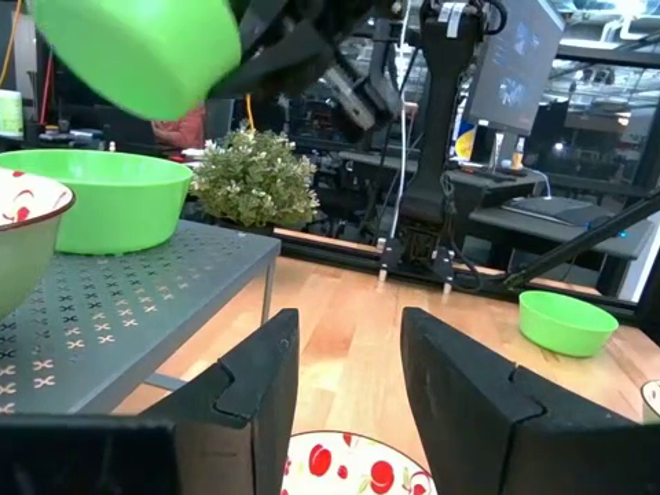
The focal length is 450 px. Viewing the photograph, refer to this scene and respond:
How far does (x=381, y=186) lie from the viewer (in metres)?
1.24

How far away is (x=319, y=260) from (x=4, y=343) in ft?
2.08

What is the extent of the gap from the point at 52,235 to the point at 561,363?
0.56 metres

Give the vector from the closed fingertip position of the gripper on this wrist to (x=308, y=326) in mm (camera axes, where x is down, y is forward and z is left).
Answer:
(75, 428, 30)

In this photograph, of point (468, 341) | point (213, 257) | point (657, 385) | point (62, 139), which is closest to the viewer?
point (468, 341)

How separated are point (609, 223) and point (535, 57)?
0.82 metres

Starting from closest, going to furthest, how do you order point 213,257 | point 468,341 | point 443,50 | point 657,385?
point 468,341, point 213,257, point 657,385, point 443,50

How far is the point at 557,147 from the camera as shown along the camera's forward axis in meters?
2.68

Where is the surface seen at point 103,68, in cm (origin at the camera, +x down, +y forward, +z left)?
(-10.6, 25.5, 13.4)

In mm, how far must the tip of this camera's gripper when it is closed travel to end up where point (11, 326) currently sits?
154

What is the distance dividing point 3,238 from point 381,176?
1129 millimetres

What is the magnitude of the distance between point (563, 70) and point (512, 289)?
2.34m

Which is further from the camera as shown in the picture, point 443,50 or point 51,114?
point 51,114

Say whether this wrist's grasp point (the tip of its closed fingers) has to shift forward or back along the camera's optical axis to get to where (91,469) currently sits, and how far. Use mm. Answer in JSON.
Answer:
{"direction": "back", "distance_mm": 76}

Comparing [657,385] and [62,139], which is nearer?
[657,385]

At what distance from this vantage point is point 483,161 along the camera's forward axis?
1.35 m

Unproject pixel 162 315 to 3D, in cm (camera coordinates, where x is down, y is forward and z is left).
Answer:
(3.2, 20.6, 7.9)

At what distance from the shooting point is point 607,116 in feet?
8.27

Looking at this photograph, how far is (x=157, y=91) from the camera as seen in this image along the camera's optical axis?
255 mm

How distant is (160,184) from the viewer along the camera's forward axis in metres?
0.28

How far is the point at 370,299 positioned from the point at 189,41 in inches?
18.65

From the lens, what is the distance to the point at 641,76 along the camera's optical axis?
237.5 cm

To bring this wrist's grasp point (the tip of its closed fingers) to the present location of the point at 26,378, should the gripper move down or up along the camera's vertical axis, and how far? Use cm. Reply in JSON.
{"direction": "down", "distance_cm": 2.6}

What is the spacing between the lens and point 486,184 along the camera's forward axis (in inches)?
43.12

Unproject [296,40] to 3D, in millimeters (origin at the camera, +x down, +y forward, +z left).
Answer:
(-135, 290, 22)

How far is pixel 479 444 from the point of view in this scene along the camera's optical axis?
6.6 cm

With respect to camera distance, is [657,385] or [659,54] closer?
[657,385]
